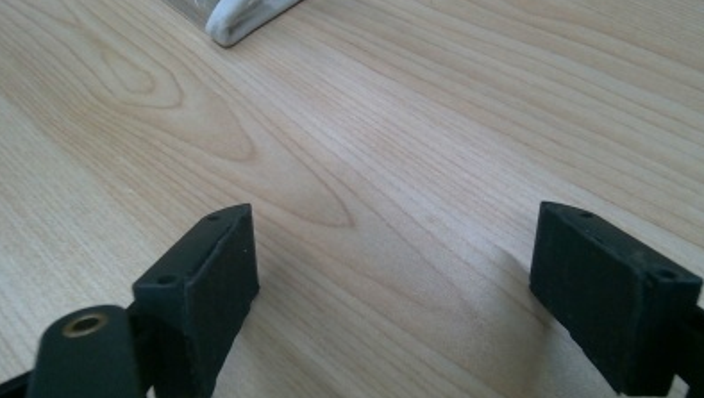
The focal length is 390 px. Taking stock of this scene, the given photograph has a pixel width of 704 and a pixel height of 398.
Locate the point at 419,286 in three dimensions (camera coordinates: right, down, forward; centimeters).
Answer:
(1.8, 2.3, 10.3)

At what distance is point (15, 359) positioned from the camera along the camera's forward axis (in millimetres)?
97

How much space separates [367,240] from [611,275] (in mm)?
61

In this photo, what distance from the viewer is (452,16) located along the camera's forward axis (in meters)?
0.16

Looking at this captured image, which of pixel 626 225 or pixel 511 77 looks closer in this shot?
pixel 626 225

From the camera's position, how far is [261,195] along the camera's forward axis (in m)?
0.12

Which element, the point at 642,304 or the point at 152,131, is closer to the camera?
the point at 642,304

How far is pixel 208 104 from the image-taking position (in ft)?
0.45

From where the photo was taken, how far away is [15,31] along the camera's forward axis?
0.16m

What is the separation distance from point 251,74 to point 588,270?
124 mm

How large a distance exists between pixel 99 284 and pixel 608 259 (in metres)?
0.12

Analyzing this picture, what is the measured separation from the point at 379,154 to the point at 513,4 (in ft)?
0.32

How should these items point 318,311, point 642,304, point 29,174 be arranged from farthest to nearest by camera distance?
point 29,174 → point 318,311 → point 642,304

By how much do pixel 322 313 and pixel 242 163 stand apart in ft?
0.18

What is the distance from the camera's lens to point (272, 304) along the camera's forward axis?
0.10 metres

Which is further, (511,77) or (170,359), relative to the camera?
(511,77)

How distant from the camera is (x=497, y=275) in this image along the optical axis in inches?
4.11

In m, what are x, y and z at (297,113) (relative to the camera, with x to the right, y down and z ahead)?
(-0.019, -0.029, 0.134)

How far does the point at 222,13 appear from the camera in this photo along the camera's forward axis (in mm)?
143

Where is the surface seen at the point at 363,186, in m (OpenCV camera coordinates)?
(0.004, -0.004, 0.119)

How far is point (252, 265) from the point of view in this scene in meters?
0.09

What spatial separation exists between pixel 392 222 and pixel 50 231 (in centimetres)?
9.8

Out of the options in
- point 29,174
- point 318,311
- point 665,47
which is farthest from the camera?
point 665,47
